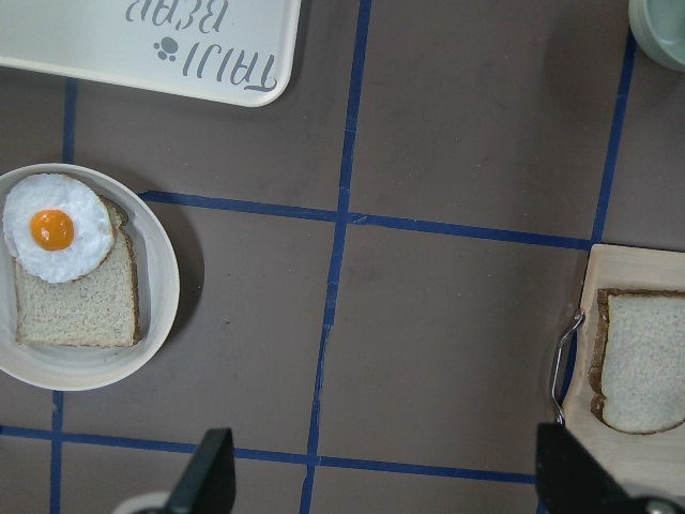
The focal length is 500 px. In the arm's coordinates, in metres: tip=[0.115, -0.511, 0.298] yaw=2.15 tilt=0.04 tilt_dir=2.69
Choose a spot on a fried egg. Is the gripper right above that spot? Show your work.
Fried egg: at (56, 222)
Where the gripper would land: (347, 289)
Error right in the picture ≈ -0.243 m
Error up in the picture ≈ 0.071 m
Picture right, in the arm's axes = (cos(yaw), sin(yaw)) = (cos(2.15), sin(2.15)) = (-0.547, 0.837)
Picture up, in the arm's axes = (-sin(yaw), cos(yaw)) = (-0.837, -0.547)
Move = error right × picture right + error up × picture up = -0.243 × (-0.547, 0.837) + 0.071 × (-0.837, -0.547) = (0.073, -0.242) m
Target = tip + move = (0.115, -0.511) + (0.073, -0.242) = (0.188, -0.753) m
Distance to move = √(0.073² + (-0.242)²) = 0.253 m
Lined up (within 0.02 m)? 0.253 ≥ 0.02, so no
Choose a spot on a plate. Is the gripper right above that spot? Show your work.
Plate: at (62, 368)
Where the gripper would land: (347, 289)
Error right in the picture ≈ -0.263 m
Error up in the picture ≈ -0.063 m
Picture right, in the arm's axes = (cos(yaw), sin(yaw)) = (cos(2.15), sin(2.15)) = (-0.547, 0.837)
Picture up, in the arm's axes = (-sin(yaw), cos(yaw)) = (-0.837, -0.547)
Move = error right × picture right + error up × picture up = -0.263 × (-0.547, 0.837) + (-0.063) × (-0.837, -0.547) = (0.197, -0.186) m
Target = tip + move = (0.115, -0.511) + (0.197, -0.186) = (0.312, -0.697) m
Distance to move = √(0.197² + (-0.186)²) = 0.271 m
Lined up (within 0.02 m)? 0.271 ≥ 0.02, so no
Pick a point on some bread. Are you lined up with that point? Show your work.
Bread: at (638, 363)
Where the gripper would land: (347, 289)
Error right in the picture ≈ 0.264 m
Error up in the picture ≈ -0.073 m
Picture right, in the arm's axes = (cos(yaw), sin(yaw)) = (cos(2.15), sin(2.15)) = (-0.547, 0.837)
Picture up, in the arm's axes = (-sin(yaw), cos(yaw)) = (-0.837, -0.547)
Move = error right × picture right + error up × picture up = 0.264 × (-0.547, 0.837) + (-0.073) × (-0.837, -0.547) = (-0.083, 0.261) m
Target = tip + move = (0.115, -0.511) + (-0.083, 0.261) = (0.032, -0.250) m
Distance to move = √((-0.083)² + 0.261²) = 0.274 m
Lined up (within 0.02 m)? 0.274 ≥ 0.02, so no
